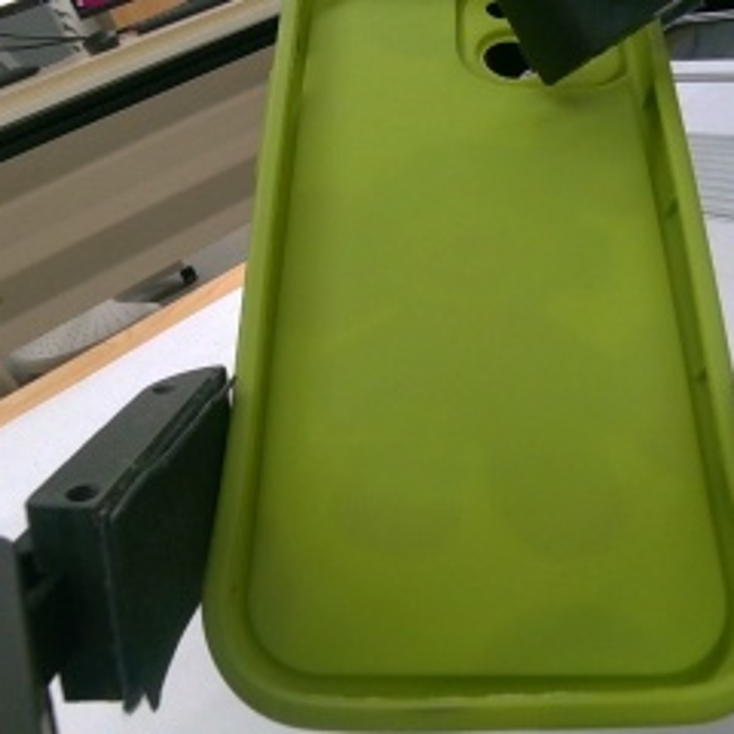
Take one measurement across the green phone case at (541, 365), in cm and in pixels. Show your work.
Real span ≈ 6.8 cm
Opposite edges: (237, 365), (729, 365)
Apparent span = 729 − 237 = 492 px
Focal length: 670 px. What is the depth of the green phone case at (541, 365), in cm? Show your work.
Depth = focal length × real span / apparent span = 670 × 6.8 / 492 = 9.3 cm
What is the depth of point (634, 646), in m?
0.083
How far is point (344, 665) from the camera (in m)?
0.081
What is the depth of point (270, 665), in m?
0.079
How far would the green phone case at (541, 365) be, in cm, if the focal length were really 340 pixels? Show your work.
Depth = focal length × real span / apparent span = 340 × 6.8 / 492 = 4.7 cm
